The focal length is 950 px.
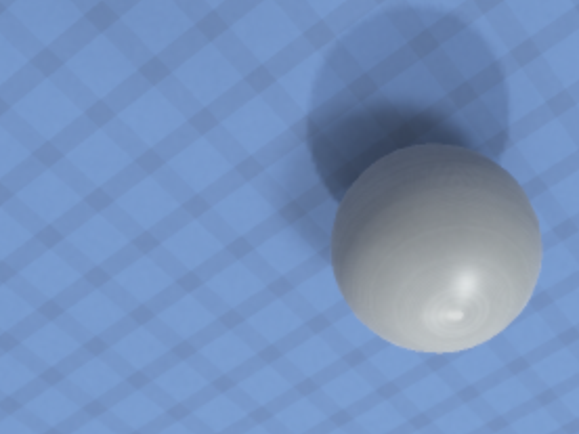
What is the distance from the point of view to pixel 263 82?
0.195 meters

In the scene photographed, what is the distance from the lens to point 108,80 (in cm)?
19.2

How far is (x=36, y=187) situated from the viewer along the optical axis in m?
0.205

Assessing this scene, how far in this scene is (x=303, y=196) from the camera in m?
0.212

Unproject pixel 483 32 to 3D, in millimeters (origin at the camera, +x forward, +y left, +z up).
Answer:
(193, -39, 37)

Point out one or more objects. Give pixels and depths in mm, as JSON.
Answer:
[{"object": "ball", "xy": [435, 248], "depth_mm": 174}]

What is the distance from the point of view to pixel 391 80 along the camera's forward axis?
197 mm

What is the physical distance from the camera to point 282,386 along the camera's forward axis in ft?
0.802

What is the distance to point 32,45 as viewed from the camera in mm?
187

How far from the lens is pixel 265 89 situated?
0.196 metres
